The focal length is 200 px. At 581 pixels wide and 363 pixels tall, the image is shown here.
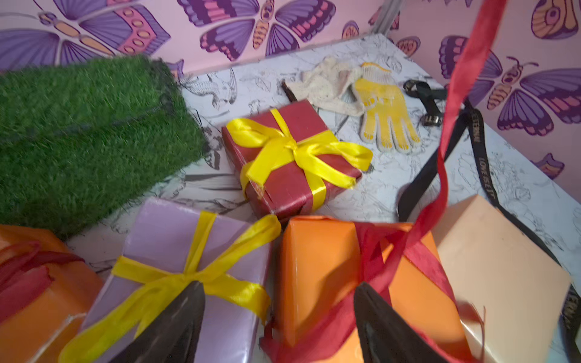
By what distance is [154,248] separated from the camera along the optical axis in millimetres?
182

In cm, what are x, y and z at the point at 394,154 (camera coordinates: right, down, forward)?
(21.6, -4.1, 38.6)

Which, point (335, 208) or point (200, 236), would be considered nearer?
point (200, 236)

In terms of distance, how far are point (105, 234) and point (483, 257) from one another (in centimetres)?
46.0

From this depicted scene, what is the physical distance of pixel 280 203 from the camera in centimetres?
22.2

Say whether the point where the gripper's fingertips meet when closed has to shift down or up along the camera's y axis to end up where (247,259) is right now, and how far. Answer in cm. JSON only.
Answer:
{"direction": "down", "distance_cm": 2.0}

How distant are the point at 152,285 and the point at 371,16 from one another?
76.7cm

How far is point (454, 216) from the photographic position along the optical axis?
27.8 centimetres

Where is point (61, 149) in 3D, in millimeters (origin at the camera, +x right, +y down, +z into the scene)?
(-293, -35, 271)

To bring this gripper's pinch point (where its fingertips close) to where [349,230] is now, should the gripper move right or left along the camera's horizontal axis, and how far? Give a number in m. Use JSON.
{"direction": "right", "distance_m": 0.061}

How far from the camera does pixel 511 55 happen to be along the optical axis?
431 mm

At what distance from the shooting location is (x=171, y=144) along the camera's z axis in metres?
0.310

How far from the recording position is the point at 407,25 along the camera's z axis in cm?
56.7

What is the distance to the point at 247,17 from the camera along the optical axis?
16.04 inches

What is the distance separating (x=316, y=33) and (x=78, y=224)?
0.596 metres

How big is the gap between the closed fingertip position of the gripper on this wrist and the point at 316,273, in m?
0.077

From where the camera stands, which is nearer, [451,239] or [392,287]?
[392,287]

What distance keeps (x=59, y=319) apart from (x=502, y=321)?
0.406m

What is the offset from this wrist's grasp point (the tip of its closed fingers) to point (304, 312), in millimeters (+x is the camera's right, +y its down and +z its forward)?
(18, 43, 54)

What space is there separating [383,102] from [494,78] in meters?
0.274

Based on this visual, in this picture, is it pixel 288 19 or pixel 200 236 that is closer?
pixel 200 236

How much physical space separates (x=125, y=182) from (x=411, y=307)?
1.131 feet

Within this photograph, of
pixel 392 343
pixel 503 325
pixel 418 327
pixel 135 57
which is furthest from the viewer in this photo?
pixel 135 57

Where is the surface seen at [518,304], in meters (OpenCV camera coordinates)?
(0.260, 0.130, 0.223)

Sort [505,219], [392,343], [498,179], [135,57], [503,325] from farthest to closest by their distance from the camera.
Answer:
[498,179], [135,57], [505,219], [503,325], [392,343]

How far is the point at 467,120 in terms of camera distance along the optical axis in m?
0.451

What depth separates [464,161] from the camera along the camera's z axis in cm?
40.4
